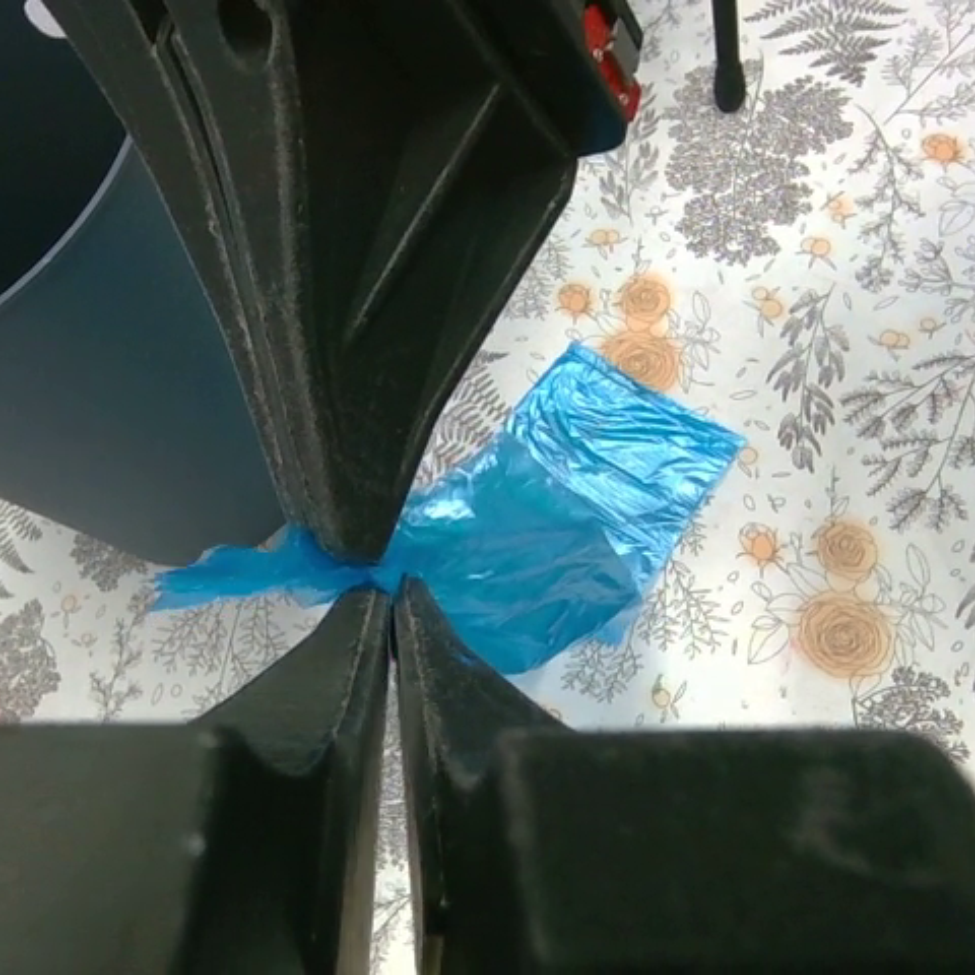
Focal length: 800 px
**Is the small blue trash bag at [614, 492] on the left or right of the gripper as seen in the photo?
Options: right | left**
right

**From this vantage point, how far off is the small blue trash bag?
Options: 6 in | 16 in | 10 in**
16 in

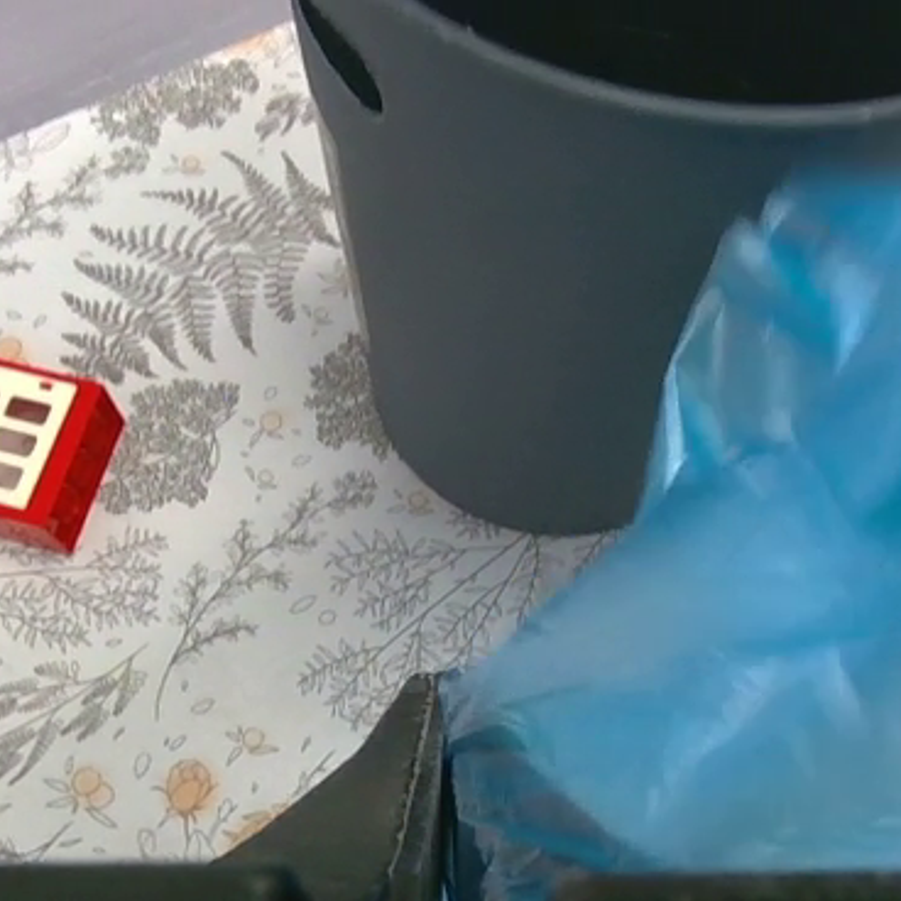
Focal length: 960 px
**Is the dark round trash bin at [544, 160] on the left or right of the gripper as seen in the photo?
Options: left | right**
right

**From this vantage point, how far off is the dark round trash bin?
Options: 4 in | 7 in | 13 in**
7 in

